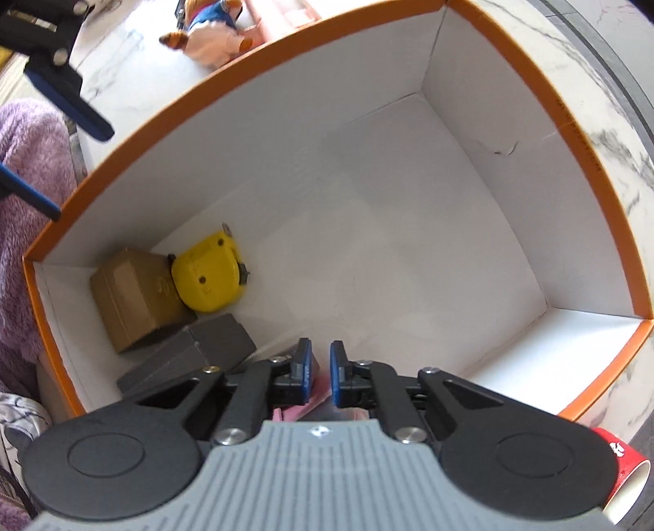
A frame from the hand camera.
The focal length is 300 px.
Checking: how far is the surface at (201, 264) from my camera right now? A rough figure will do. Don't use digits. -> Two hundred fifteen millimetres.
What's the distance between the surface at (406, 415) and the surface at (340, 326)? A rough figure will do. Don't use digits. -> One hundred forty-nine millimetres.
If I'm looking through this camera, how far away is the surface at (404, 146)? A rough figure will do. Don't use digits. -> Two hundred eleven millimetres.
